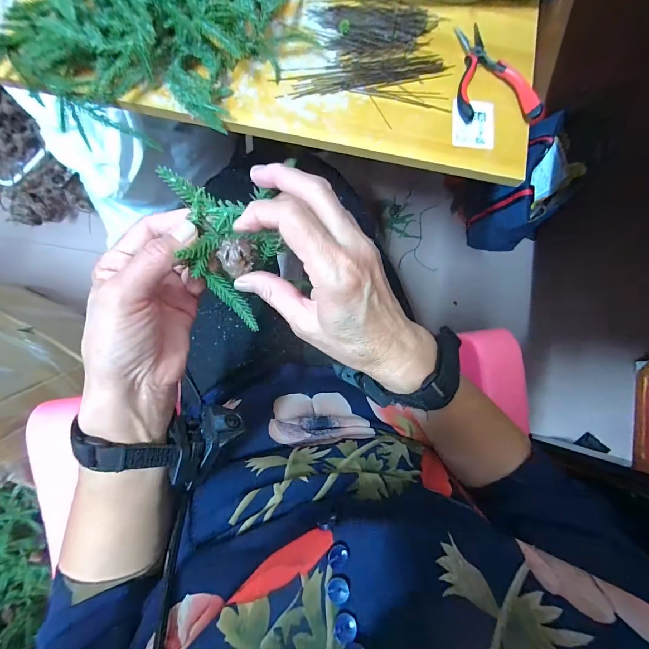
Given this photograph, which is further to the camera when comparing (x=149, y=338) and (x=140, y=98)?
(x=140, y=98)

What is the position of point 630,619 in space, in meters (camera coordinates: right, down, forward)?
(0.141, 0.136, 0.148)

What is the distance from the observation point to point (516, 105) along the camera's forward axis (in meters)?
0.380

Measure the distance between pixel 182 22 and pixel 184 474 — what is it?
0.421m

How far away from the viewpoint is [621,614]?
149 millimetres

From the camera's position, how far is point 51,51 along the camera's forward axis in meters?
0.316

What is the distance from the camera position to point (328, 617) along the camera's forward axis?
16.9cm

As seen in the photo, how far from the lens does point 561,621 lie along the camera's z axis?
0.150m

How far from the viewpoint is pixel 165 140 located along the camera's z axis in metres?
0.596

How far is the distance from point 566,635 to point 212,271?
0.269 m

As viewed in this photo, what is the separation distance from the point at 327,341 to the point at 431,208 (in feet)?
2.718

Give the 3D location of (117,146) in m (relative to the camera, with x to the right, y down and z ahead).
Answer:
(-0.340, -0.293, 0.528)

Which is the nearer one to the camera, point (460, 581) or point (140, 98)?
point (460, 581)

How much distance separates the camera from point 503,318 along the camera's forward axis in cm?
96.4

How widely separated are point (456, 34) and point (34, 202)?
3.013 feet

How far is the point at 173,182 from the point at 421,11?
1.708ft

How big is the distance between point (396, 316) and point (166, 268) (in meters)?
0.144

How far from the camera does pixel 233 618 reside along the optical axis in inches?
5.96

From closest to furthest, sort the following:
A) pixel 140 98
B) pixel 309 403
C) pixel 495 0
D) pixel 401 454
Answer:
pixel 401 454, pixel 309 403, pixel 140 98, pixel 495 0

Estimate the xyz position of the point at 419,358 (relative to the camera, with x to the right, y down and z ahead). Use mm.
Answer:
(65, 24, 220)

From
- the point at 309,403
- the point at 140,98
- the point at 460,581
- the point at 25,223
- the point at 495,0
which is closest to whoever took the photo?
the point at 460,581

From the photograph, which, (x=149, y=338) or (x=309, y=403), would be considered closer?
(x=149, y=338)

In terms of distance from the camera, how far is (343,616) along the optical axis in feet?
0.554
